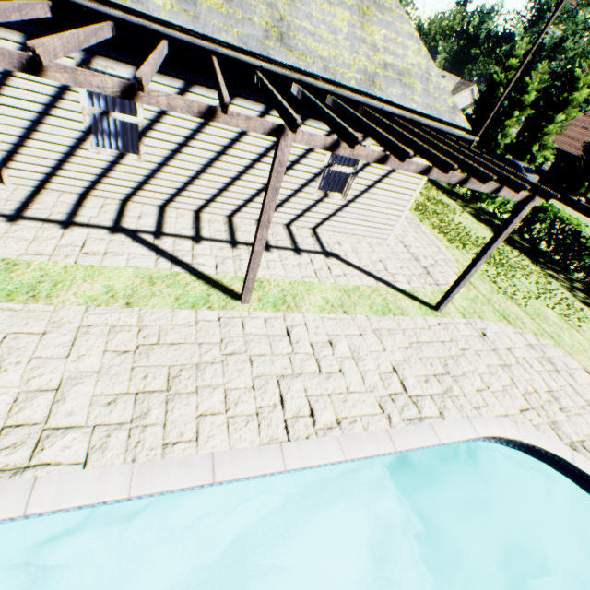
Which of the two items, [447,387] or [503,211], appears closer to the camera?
[447,387]

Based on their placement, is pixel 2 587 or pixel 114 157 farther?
pixel 114 157

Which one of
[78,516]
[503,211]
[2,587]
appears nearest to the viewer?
[78,516]

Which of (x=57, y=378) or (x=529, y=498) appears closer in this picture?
(x=57, y=378)

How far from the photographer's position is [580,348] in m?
8.00

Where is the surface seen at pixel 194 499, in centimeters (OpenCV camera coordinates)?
(-129, 260, 376)

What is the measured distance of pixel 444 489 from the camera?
667cm

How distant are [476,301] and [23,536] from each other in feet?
32.0

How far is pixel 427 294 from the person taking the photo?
7730mm

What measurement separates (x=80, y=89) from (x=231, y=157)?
2.85 meters

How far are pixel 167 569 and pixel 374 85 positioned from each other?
962 centimetres

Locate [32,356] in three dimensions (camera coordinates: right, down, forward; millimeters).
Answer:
(-3310, 774, 3723)

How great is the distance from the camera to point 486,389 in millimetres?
5703

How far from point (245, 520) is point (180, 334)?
3.66 m

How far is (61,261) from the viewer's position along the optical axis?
4980 mm

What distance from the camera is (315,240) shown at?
8125mm

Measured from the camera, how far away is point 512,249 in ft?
40.9

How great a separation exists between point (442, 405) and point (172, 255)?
5.74 m

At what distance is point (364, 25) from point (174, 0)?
3954mm

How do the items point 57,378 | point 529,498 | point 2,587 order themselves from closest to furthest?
point 57,378, point 2,587, point 529,498

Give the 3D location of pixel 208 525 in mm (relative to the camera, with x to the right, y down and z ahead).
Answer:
(-1453, 3877, 4973)

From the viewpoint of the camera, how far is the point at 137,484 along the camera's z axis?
3.05 metres

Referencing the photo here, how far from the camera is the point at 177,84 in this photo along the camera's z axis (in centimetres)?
559
